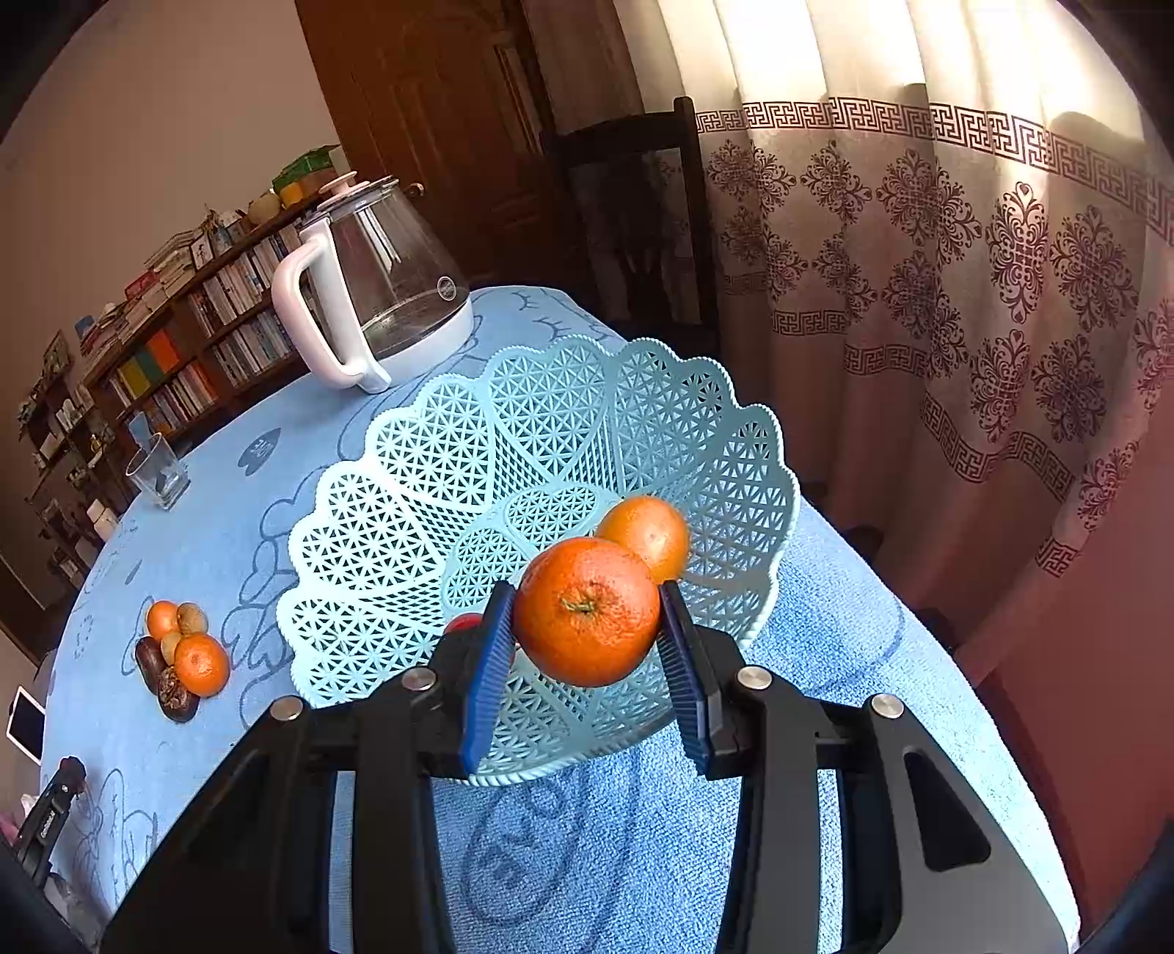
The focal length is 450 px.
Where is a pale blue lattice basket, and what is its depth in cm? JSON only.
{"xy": [467, 481], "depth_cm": 24.7}
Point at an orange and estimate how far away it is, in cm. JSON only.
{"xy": [588, 601], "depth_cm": 10.2}
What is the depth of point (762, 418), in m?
0.16
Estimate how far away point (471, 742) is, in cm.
6.6
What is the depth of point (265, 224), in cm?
112.0
